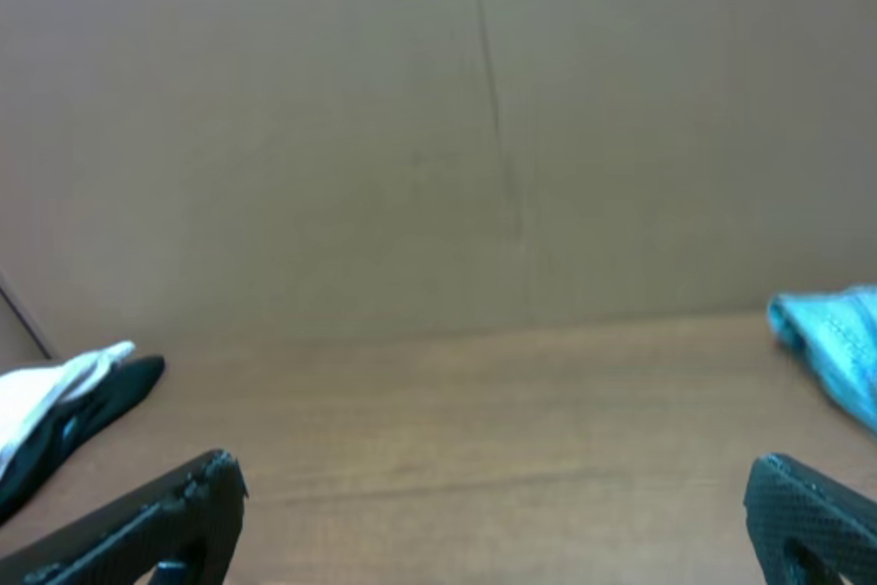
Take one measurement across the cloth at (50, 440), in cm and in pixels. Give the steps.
Actual span ≈ 4.6 cm
Edges: (38, 426), (67, 458)
Apparent span = √((67 − 38)² + (458 − 426)²) = 43 px
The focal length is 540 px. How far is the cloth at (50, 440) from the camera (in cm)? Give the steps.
Distance = focal length × actual span / apparent span = 540 × 4.6 / 43 = 57.8 cm
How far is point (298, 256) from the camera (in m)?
0.699
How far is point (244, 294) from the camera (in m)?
0.745
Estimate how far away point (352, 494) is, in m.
0.451
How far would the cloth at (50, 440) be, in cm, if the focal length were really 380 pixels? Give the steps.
Distance = focal length × actual span / apparent span = 380 × 4.6 / 43 = 40.7 cm
